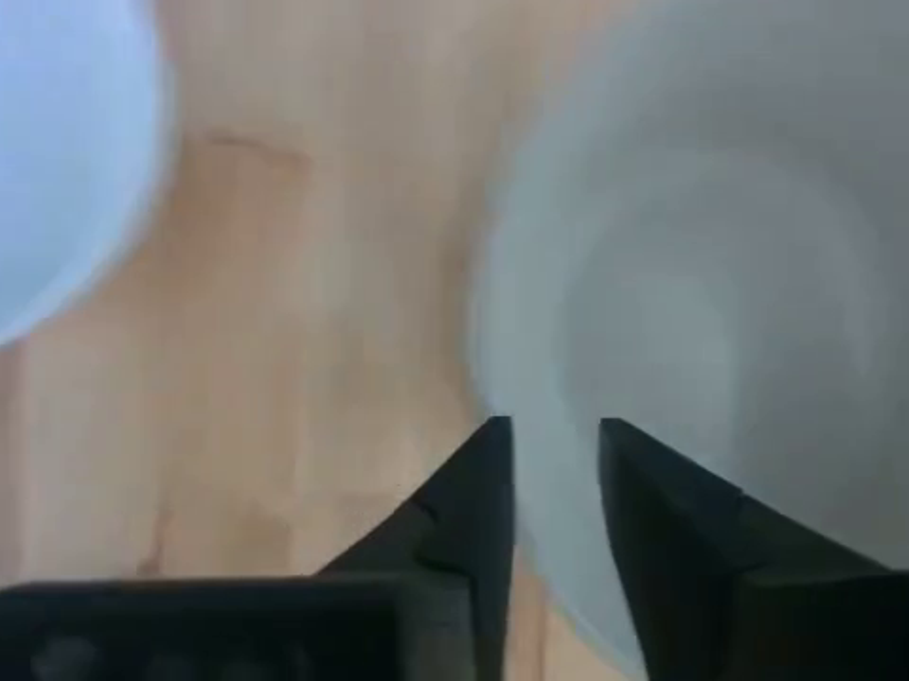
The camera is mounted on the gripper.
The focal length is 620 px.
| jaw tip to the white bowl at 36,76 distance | 22 cm. |
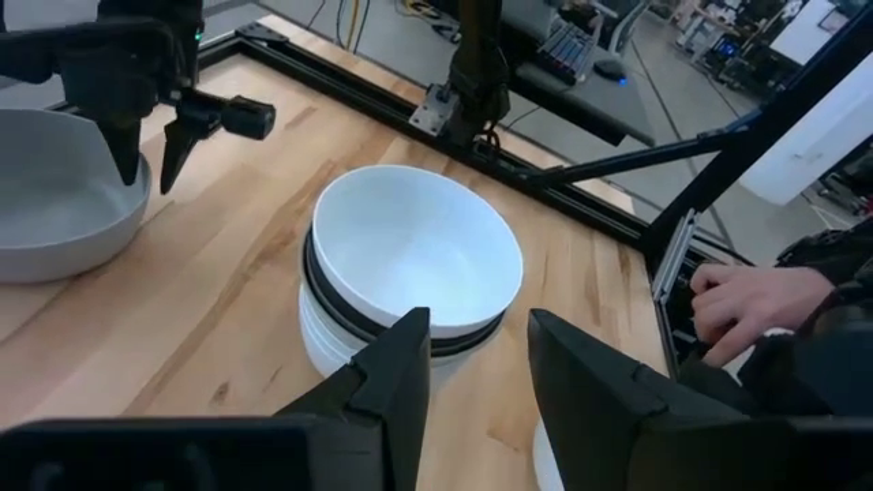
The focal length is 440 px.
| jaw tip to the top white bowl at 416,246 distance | 28 cm. |
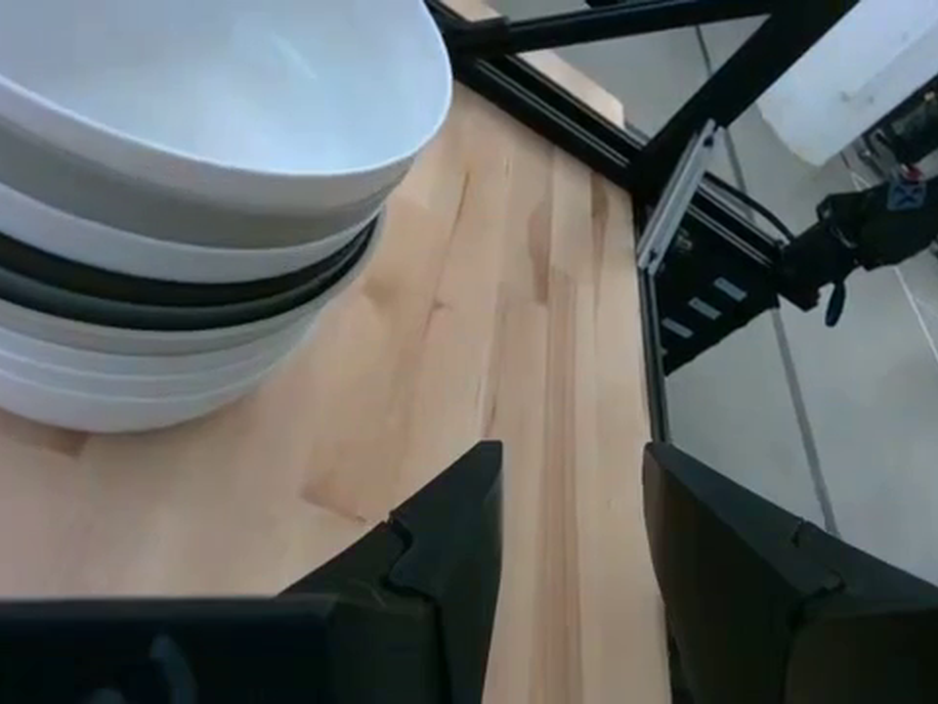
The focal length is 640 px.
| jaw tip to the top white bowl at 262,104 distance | 20 cm. |
